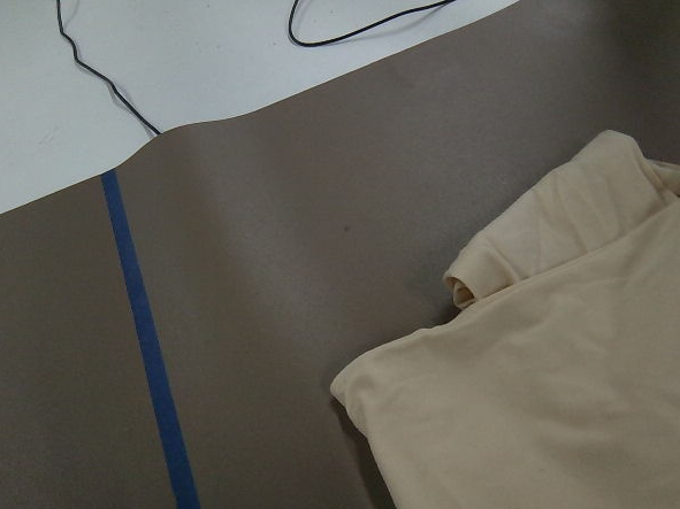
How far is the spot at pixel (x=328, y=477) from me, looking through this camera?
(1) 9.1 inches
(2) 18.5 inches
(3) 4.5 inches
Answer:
1
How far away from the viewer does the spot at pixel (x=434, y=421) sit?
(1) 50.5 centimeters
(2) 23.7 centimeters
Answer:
2
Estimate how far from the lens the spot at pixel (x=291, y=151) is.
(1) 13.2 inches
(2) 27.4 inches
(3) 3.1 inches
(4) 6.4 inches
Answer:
1
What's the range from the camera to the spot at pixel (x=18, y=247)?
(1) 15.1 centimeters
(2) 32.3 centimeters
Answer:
2
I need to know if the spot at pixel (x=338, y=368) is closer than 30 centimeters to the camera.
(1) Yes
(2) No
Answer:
1
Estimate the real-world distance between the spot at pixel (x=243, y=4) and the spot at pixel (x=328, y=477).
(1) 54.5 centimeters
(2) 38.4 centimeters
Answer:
1
